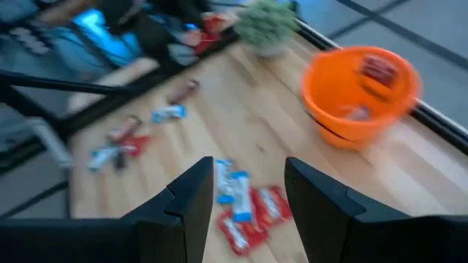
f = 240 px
how far left-right is the red packet at (272, 209) relative to the hand -> right: 2.3in
Which way, up or down in its own camera frame, should the end effector shift to point directly at the red packet at (272, 209)? -> down
What advance is still needed to bring the fingertips level with the red packet at (272, 209)? -> about 9.7in
